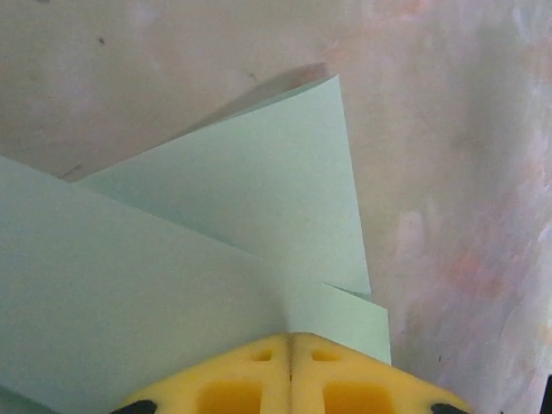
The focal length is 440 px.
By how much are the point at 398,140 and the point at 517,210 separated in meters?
0.099

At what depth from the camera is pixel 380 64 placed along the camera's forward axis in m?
0.101

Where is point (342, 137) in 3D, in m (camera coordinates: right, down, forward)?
(0.014, -0.015, 0.094)

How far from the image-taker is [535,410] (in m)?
0.261

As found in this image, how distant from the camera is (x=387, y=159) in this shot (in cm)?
11.0

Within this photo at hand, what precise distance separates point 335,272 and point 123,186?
0.181 feet

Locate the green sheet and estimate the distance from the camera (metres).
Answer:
(235, 191), 0.077 metres

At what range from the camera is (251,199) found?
8.0 centimetres

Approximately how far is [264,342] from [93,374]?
3.2 cm

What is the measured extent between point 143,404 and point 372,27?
0.086m

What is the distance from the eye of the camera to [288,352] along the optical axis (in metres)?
0.081

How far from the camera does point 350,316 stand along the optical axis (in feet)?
0.359

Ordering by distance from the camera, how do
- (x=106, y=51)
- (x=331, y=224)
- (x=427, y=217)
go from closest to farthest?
(x=106, y=51) < (x=331, y=224) < (x=427, y=217)

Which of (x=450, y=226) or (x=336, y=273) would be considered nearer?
(x=336, y=273)

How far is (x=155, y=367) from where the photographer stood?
72 millimetres

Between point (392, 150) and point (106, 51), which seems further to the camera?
point (392, 150)

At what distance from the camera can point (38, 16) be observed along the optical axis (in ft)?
0.177

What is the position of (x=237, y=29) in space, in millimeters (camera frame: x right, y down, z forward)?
(-6, -30, 73)
